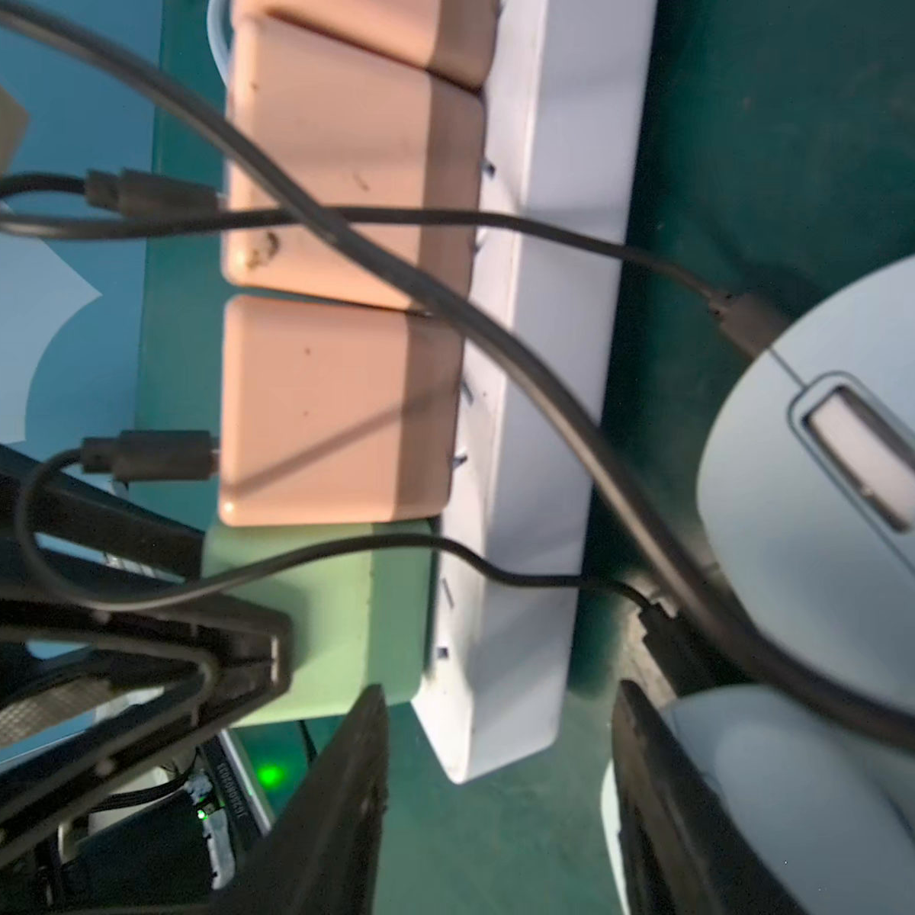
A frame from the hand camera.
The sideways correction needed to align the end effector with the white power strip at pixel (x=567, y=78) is 1.3 cm to the right.
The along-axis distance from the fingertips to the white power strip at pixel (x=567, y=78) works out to 4.6 cm.
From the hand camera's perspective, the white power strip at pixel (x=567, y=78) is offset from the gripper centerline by 10.1 cm up.
